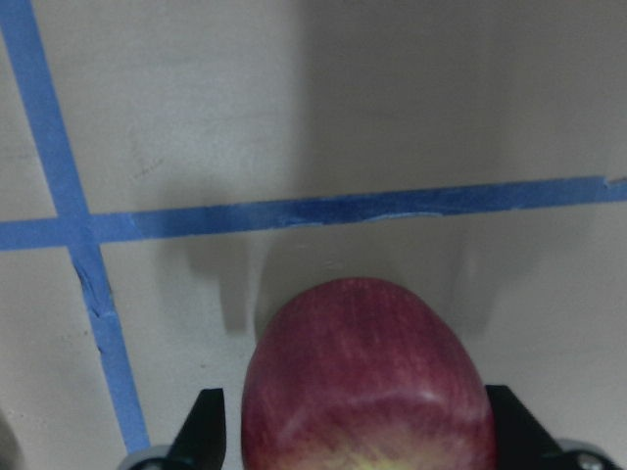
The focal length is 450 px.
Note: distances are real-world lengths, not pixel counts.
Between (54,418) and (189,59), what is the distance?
0.144m

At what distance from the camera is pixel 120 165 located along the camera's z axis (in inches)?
5.46

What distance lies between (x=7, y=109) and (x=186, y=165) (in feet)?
0.170

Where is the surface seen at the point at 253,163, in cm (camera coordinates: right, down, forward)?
(-2.0, -2.3, 14.2)

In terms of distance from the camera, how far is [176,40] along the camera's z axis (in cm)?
12.6

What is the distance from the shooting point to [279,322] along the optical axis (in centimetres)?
15.3

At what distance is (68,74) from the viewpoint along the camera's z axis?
0.128 m

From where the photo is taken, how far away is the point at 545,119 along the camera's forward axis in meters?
0.144

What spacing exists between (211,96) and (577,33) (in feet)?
0.361

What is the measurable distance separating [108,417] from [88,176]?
9.7cm

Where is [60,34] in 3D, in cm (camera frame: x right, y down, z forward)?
(-7.0, -5.5, 12.3)

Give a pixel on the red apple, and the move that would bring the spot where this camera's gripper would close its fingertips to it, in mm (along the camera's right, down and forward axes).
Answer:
(367, 383), offset (1, -20, -45)

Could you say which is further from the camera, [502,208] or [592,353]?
[592,353]

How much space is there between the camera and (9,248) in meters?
0.146

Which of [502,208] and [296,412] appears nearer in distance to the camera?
[296,412]

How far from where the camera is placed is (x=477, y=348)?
0.177m

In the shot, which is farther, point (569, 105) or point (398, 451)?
point (569, 105)

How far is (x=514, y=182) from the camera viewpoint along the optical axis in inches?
5.95
